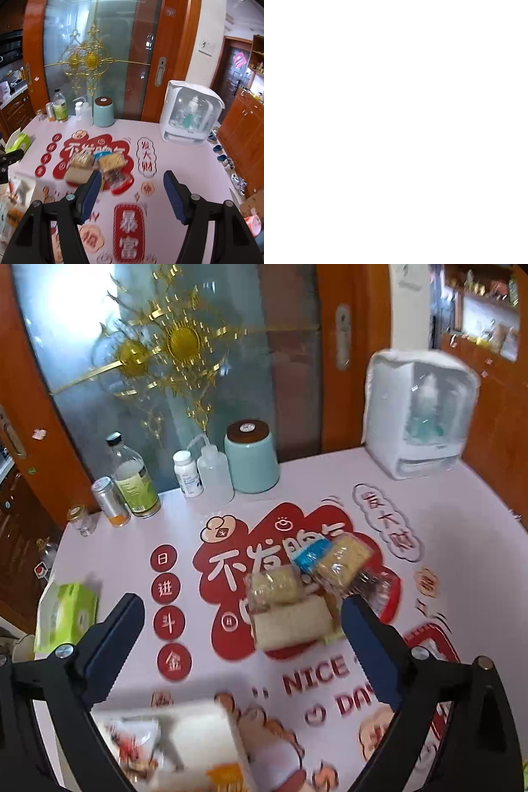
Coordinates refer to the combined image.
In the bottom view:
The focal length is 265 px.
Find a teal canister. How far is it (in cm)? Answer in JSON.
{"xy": [252, 460], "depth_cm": 50.5}
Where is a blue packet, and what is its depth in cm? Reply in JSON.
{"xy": [309, 554], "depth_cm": 41.9}
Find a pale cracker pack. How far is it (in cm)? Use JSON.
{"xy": [293, 622], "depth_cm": 34.4}
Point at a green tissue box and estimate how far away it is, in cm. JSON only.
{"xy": [69, 612], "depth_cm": 34.4}
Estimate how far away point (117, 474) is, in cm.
48.3
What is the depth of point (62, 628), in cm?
32.4
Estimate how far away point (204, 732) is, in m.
0.27
